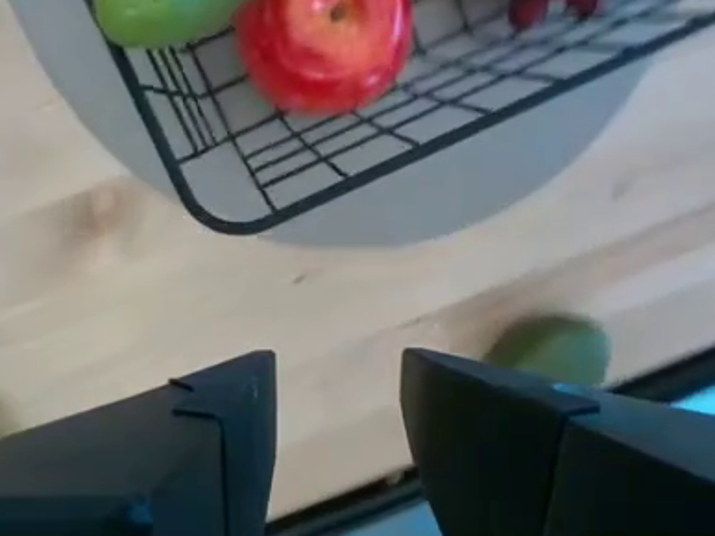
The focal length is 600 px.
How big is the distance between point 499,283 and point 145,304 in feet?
0.72

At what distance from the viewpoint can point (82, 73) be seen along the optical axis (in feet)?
0.94

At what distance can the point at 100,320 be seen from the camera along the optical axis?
320 mm

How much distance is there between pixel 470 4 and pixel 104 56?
197mm

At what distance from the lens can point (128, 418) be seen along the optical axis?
6.1 centimetres

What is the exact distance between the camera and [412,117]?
1.115 ft

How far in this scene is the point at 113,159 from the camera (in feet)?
0.99

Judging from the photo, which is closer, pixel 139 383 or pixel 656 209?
pixel 139 383

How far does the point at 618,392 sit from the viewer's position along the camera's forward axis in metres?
0.44

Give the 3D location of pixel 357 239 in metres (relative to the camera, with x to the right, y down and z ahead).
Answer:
(-0.001, -0.017, 0.353)

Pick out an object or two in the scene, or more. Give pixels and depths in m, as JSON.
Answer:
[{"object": "red tomato", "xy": [324, 30], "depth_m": 0.246}]

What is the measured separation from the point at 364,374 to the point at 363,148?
0.459 feet

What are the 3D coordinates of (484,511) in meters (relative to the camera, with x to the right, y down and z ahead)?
(0.016, 0.032, 0.080)

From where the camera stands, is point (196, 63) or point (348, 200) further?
point (348, 200)

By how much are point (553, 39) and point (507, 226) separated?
10.9 centimetres

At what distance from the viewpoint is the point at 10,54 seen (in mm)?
275

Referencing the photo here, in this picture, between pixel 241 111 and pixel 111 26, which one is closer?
pixel 111 26

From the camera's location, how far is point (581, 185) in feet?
1.28
